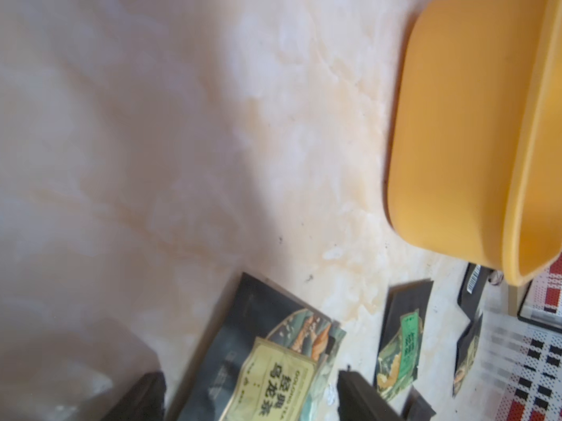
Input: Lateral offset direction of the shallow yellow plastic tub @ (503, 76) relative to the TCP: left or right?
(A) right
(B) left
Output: (A) right
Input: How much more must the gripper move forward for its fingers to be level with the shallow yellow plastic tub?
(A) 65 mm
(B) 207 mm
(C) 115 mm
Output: (A) 65 mm
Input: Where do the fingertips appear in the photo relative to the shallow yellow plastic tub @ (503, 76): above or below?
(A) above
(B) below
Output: (B) below
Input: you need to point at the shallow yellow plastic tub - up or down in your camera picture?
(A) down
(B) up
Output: (B) up
